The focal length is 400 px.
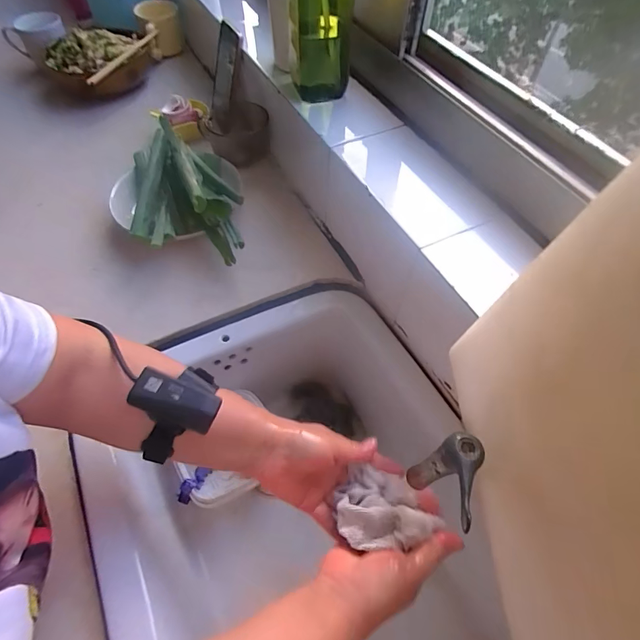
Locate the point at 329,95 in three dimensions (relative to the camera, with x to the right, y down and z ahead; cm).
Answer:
(1.4, -32.9, 58.0)

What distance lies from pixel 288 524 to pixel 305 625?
0.932ft

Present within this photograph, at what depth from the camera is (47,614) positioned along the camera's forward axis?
0.35 meters

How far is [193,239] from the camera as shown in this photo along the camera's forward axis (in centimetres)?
59.5

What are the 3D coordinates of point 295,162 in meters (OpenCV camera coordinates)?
(-0.045, -0.285, 0.718)

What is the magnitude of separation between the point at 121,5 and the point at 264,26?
316 millimetres

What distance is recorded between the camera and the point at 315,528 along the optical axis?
1.873 ft

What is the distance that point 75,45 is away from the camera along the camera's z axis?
30.40 inches

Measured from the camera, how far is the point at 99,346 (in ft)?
1.12

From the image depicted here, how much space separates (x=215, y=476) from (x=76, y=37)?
2.860 ft

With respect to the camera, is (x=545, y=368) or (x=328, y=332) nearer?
(x=545, y=368)

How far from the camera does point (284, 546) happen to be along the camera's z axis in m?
0.56

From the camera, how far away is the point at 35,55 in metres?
0.84

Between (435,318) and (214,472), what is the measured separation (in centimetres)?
38.0

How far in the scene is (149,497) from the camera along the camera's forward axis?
465mm

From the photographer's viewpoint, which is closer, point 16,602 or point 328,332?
point 16,602

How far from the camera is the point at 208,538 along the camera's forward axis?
54.4cm

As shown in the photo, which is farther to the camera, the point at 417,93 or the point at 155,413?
the point at 417,93

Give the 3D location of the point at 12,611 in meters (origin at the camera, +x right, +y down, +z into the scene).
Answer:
(-0.191, 0.181, 0.246)

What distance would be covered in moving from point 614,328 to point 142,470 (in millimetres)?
479

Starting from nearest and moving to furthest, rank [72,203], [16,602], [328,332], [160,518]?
[16,602] < [160,518] < [328,332] < [72,203]

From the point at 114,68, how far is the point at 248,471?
82.2 centimetres

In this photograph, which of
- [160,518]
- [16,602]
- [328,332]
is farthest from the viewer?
[328,332]
